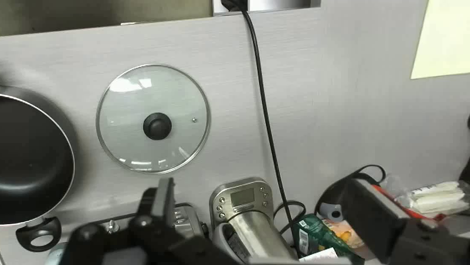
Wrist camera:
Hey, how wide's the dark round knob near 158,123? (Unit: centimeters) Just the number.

6.0

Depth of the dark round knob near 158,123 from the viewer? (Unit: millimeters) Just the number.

641

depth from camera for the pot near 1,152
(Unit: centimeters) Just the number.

62.6

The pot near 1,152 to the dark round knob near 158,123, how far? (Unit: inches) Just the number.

12.5

